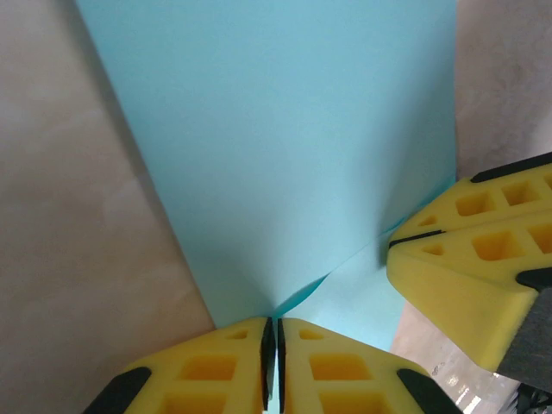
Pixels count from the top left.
Q: Lateral shift needed to align the end effector with the paper at (x=291, y=121)? I need it in mm.
A: Roughly 4 millimetres right for the paper at (x=291, y=121).
Q: Is the paper at (x=291, y=121) higher or lower than the gripper's aim point in the wrist camera, and by what distance? I need it in mm.
A: Approximately 56 millimetres up.
Q: If we only count the gripper's forward direction, how far is the paper at (x=291, y=121) from the fingertips? I need it in mm.
A: Close to 10 millimetres.
